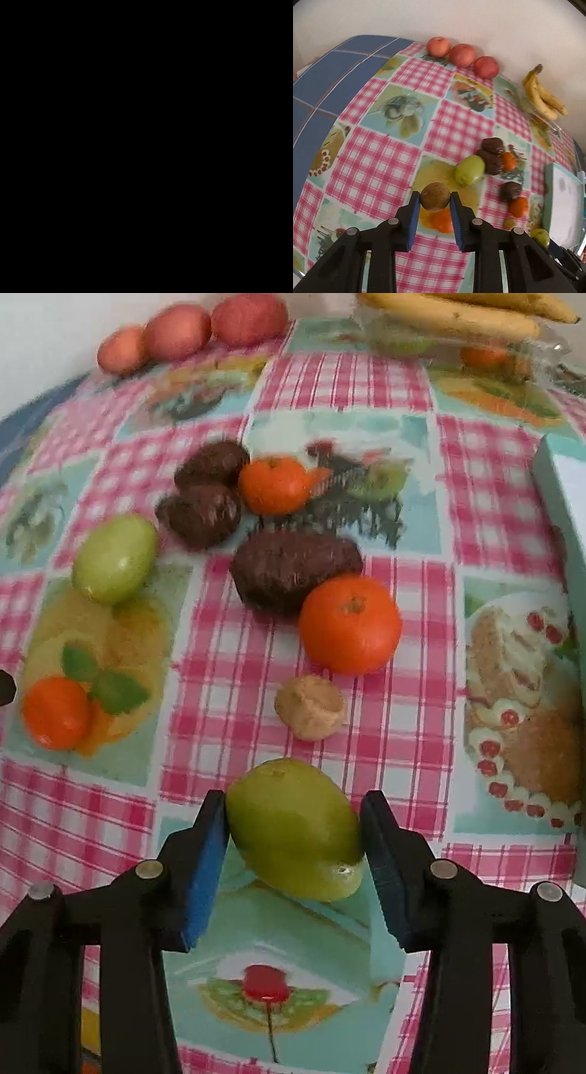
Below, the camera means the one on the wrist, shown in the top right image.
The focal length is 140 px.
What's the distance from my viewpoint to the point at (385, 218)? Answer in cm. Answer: 16.1 centimeters
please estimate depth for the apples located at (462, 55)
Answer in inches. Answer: 12.6 inches
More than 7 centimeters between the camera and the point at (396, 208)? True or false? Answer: True
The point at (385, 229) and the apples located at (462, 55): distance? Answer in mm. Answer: 406 millimeters
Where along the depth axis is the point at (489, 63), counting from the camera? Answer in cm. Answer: 32.2 centimeters
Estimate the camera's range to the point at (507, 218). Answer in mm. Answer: 197 millimeters
